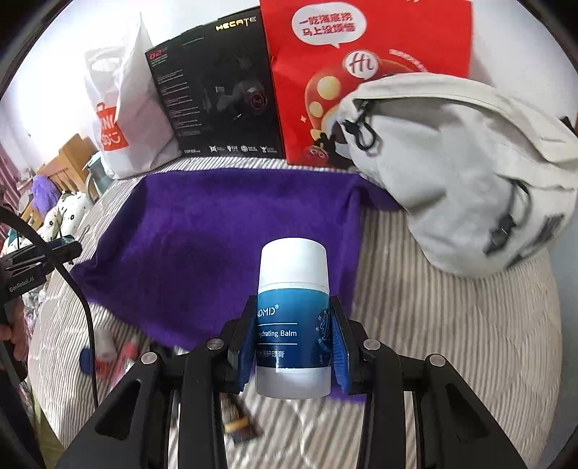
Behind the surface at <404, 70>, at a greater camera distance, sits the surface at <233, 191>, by 0.122m.
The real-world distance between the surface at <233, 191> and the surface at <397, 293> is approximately 0.226m.
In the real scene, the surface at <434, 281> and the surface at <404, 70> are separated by 0.220m, point to point.
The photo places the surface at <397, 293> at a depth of 0.191m.
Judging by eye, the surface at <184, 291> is 0.209m from the camera.
